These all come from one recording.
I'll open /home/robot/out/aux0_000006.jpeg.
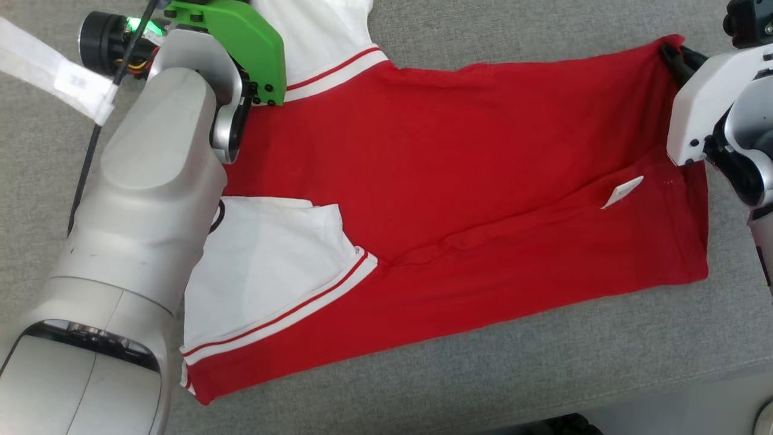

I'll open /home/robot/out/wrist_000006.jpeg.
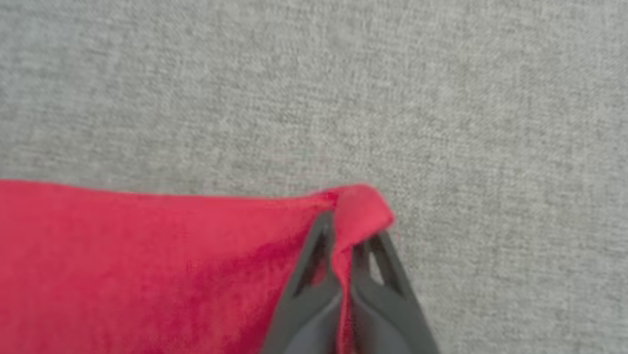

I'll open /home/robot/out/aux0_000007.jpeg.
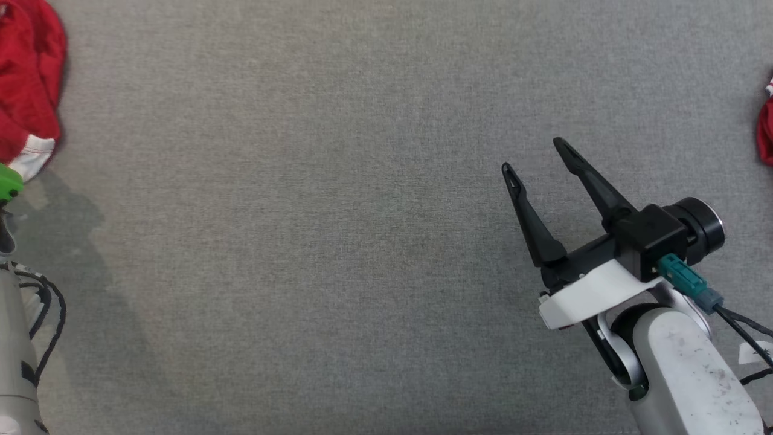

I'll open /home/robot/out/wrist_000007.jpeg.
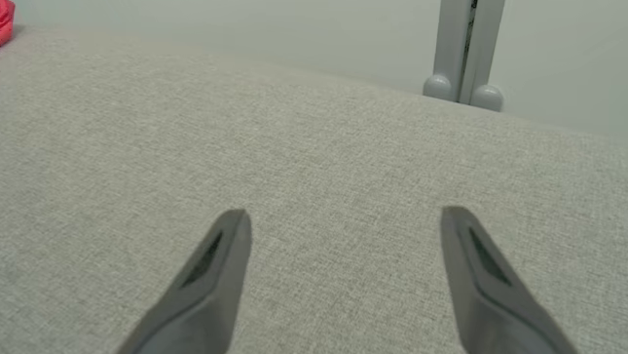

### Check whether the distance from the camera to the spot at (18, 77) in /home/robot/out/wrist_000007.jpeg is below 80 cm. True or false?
true

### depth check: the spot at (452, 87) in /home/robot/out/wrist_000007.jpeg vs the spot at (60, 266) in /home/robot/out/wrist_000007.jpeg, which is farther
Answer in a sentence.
In terms of distance to the camera, between the spot at (452, 87) in /home/robot/out/wrist_000007.jpeg and the spot at (60, 266) in /home/robot/out/wrist_000007.jpeg the larger belongs to the spot at (452, 87) in /home/robot/out/wrist_000007.jpeg.

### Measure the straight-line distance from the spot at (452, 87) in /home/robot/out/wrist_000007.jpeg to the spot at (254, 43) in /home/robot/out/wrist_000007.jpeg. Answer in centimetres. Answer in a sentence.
Taking depth into account, the spot at (452, 87) in /home/robot/out/wrist_000007.jpeg and the spot at (254, 43) in /home/robot/out/wrist_000007.jpeg are 31.8 cm apart.

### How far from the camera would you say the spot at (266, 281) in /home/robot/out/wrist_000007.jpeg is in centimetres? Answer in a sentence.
The z-distance from the camera to the spot at (266, 281) in /home/robot/out/wrist_000007.jpeg is 21.0 cm.

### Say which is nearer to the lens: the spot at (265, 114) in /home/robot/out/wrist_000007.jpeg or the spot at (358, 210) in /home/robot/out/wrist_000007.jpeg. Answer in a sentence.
Between the spot at (265, 114) in /home/robot/out/wrist_000007.jpeg and the spot at (358, 210) in /home/robot/out/wrist_000007.jpeg, the lens is nearest to the spot at (358, 210) in /home/robot/out/wrist_000007.jpeg.

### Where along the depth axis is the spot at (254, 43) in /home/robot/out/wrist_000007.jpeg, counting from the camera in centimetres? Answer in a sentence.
From where the picture was taken, the spot at (254, 43) in /home/robot/out/wrist_000007.jpeg is about 77.1 cm away.

